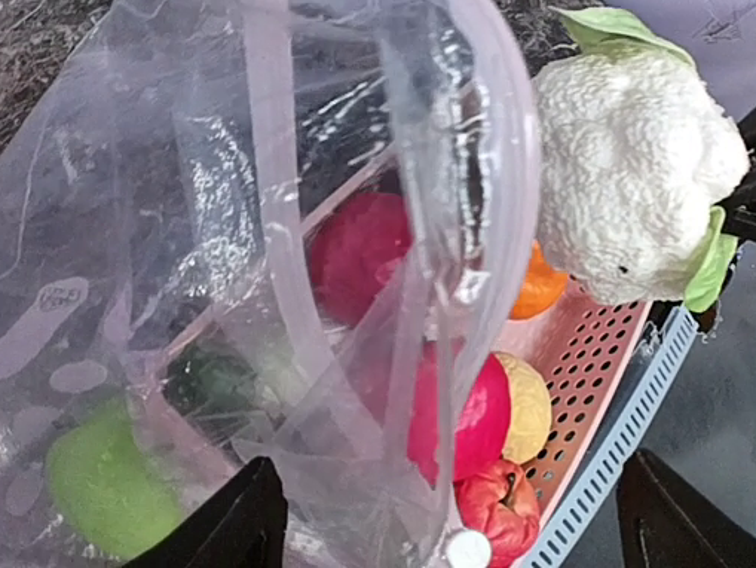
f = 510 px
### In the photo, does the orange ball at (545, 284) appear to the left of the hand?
no

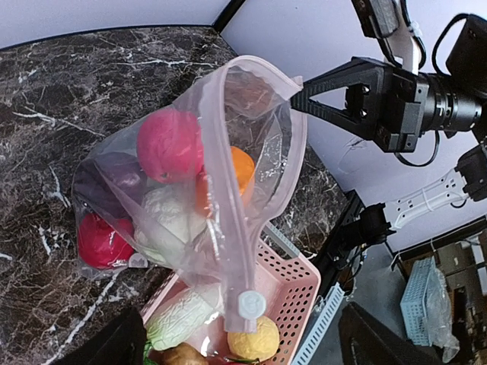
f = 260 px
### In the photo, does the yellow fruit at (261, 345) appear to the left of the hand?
no

